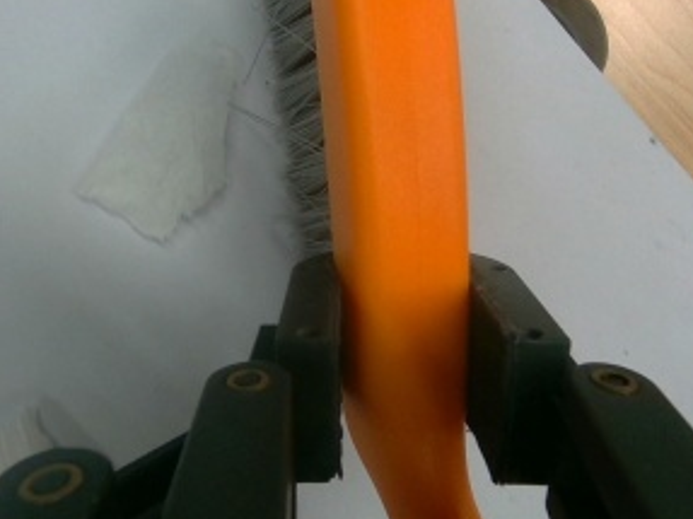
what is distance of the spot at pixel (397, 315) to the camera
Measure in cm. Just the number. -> 8.8
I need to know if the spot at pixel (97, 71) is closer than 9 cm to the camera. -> Nope.
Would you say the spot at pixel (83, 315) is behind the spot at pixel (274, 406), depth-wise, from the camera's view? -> Yep.
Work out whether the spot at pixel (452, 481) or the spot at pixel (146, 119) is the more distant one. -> spot at pixel (146, 119)
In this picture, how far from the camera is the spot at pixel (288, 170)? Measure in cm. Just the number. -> 16.0
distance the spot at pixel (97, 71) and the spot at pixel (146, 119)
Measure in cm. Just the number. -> 1.8
